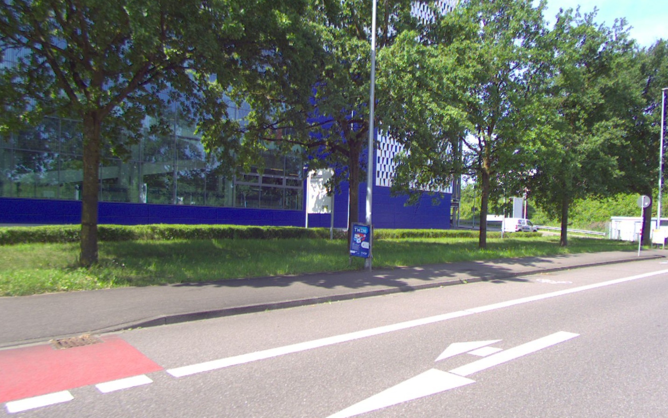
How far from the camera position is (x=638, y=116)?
3337cm

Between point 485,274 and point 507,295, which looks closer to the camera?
point 507,295

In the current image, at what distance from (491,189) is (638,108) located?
1870 centimetres

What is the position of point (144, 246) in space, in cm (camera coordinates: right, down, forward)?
(-717, 135, 1706)

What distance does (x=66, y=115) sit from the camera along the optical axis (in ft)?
50.4

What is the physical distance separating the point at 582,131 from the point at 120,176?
46.9 meters

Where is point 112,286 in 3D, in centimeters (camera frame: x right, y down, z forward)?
(-426, 143, 861)

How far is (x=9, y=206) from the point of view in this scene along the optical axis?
90.7 feet

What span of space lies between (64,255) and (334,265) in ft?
28.3

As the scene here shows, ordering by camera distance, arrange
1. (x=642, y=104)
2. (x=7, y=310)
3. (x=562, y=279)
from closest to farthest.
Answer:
1. (x=7, y=310)
2. (x=562, y=279)
3. (x=642, y=104)

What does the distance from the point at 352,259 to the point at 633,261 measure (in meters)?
14.5

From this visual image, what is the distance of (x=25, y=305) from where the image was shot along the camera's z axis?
22.7 feet

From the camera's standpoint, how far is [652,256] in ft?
77.1

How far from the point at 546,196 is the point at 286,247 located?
73.6 feet

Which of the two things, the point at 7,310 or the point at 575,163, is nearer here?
the point at 7,310

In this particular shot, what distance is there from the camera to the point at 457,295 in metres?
9.91

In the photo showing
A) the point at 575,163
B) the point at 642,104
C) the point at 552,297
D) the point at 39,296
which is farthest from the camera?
the point at 642,104

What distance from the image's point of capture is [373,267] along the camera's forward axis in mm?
13483

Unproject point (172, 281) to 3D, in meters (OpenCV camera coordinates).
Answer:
(-3.39, 1.45, 9.44)

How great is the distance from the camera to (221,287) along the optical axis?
906 cm

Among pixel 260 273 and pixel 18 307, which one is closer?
pixel 18 307

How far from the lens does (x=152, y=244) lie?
17717mm

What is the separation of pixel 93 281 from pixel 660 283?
1386 centimetres
